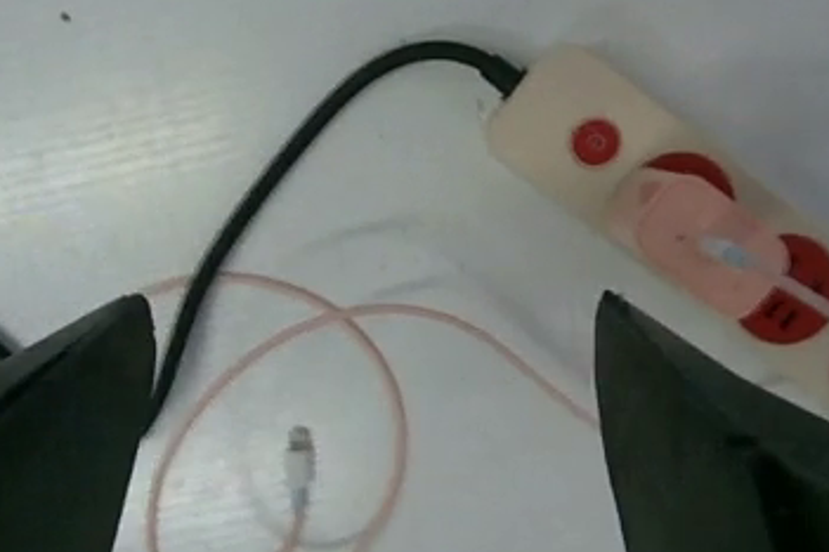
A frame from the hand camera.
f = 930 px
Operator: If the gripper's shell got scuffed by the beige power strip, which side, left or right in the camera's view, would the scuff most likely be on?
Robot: right
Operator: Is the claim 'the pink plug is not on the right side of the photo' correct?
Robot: no
